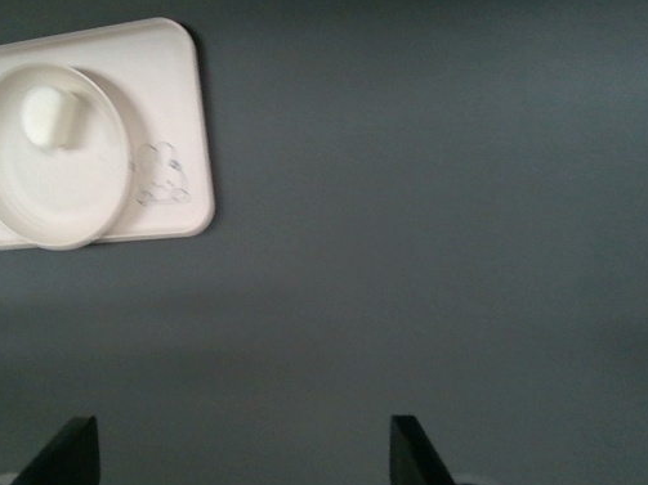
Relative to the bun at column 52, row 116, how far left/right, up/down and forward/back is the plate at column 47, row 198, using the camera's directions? left by 2.1 centimetres; down by 8.5 centimetres; forward by 3.5 centimetres
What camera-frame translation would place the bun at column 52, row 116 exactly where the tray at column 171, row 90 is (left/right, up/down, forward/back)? right by 13.4 centimetres; up by 2.0 centimetres; back by 2.2 centimetres
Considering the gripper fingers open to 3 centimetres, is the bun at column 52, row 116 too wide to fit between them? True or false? true
